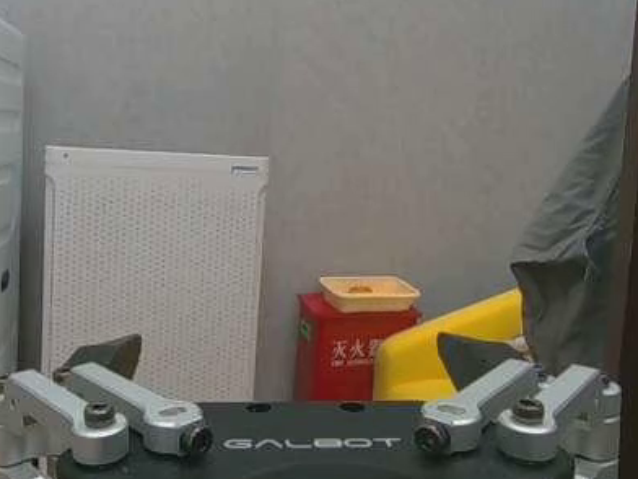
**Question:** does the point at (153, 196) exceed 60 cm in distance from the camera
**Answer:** Yes

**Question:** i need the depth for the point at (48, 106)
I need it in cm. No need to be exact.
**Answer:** 172 cm

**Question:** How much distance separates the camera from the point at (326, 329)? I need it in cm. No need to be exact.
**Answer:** 186 cm

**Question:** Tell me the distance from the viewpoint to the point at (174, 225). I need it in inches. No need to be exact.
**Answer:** 58 in

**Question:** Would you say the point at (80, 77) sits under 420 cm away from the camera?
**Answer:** Yes

